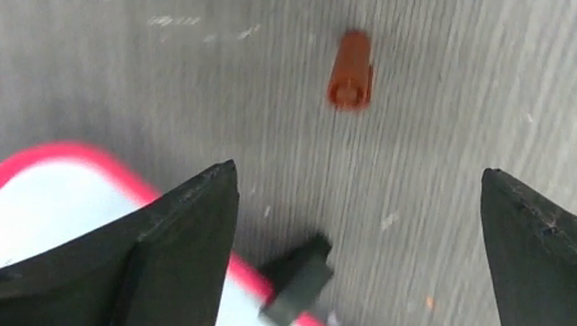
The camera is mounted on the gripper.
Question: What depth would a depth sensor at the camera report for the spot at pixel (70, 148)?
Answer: approx. 200 millimeters

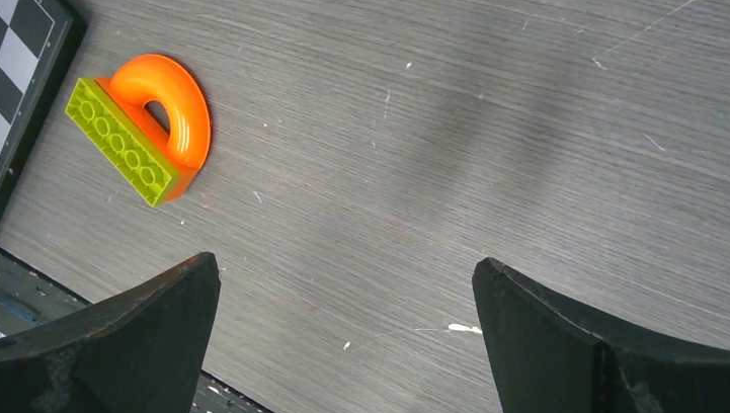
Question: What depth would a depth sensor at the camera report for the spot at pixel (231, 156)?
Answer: approx. 307 millimeters

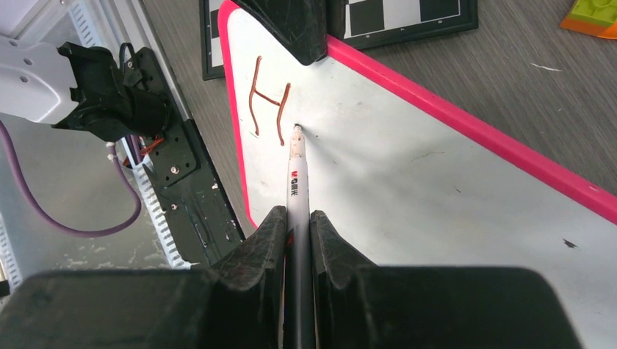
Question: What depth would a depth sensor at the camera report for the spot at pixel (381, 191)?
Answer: approx. 174 millimeters

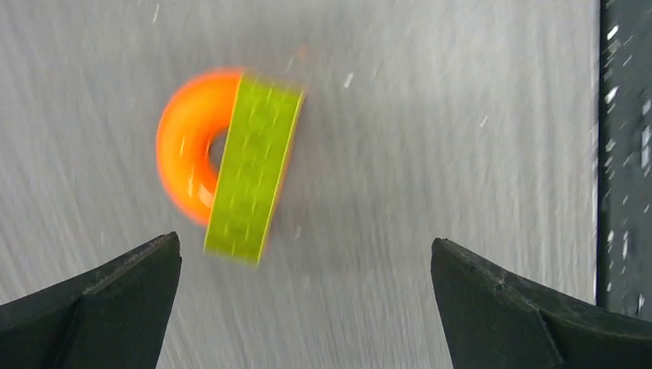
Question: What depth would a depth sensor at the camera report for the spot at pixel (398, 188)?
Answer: approx. 252 millimeters

